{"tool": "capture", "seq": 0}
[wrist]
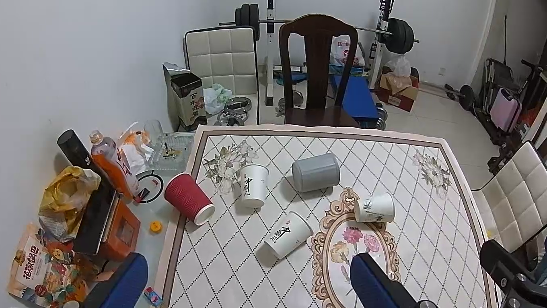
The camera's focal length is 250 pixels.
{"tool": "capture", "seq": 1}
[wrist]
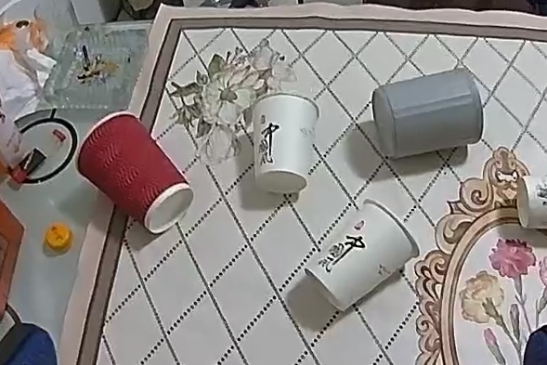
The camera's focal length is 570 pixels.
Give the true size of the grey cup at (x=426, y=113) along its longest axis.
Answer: 11.8 cm
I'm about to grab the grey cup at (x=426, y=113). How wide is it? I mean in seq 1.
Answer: 8.3 cm
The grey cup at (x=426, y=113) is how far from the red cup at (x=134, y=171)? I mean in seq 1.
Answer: 30.3 cm
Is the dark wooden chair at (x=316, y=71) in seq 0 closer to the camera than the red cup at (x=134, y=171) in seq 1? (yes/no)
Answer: no
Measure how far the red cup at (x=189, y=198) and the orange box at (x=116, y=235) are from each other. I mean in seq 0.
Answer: 19.1 cm
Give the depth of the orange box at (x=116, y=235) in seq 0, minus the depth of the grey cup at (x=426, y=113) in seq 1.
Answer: -8.4 cm
